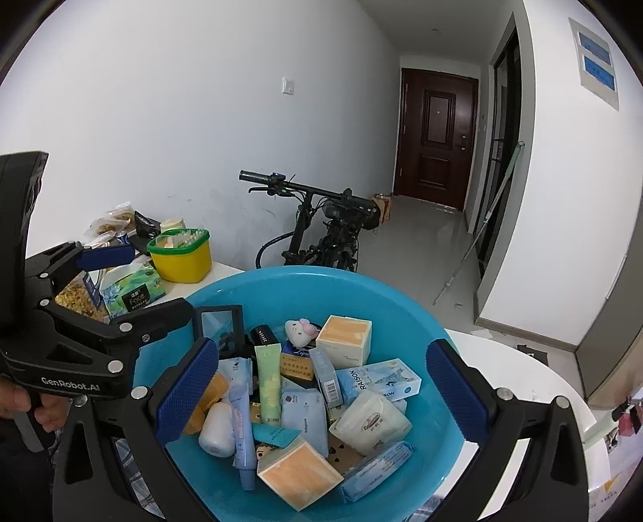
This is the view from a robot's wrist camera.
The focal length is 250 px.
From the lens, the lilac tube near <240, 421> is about 19.3 cm away.
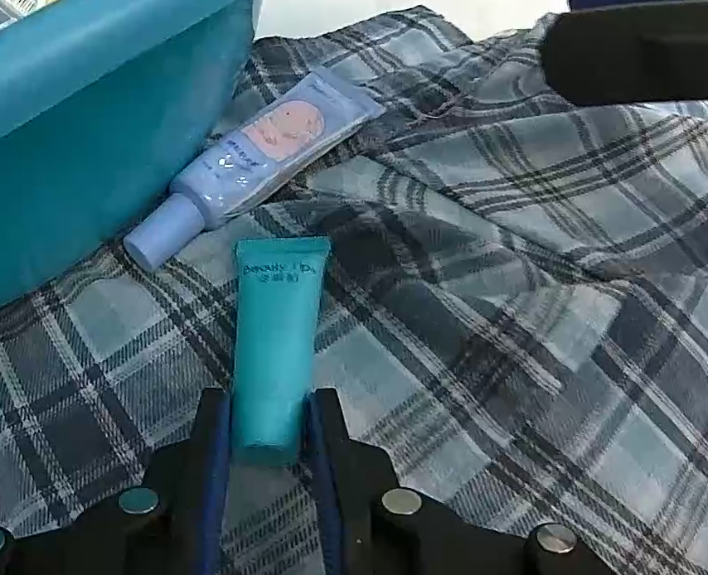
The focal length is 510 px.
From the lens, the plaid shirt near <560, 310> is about 13.3 cm away.
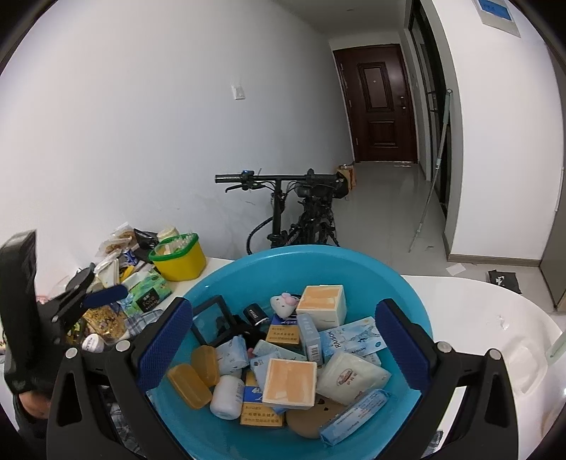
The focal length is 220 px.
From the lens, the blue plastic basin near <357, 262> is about 30.8 cm away.
